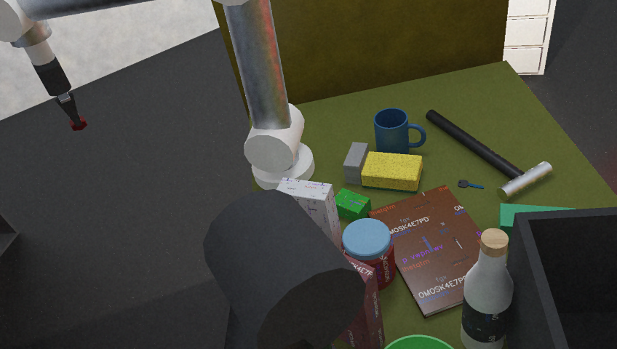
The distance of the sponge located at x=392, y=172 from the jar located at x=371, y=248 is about 238 mm.
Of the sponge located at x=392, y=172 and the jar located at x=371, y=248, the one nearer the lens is the jar.
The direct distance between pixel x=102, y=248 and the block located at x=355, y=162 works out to 1302 mm.
